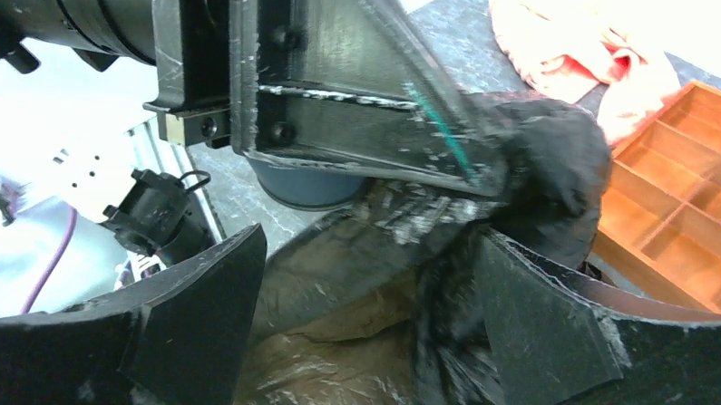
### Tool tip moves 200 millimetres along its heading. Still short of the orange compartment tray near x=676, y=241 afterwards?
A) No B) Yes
A

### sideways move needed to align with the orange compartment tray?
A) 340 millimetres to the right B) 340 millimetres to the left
A

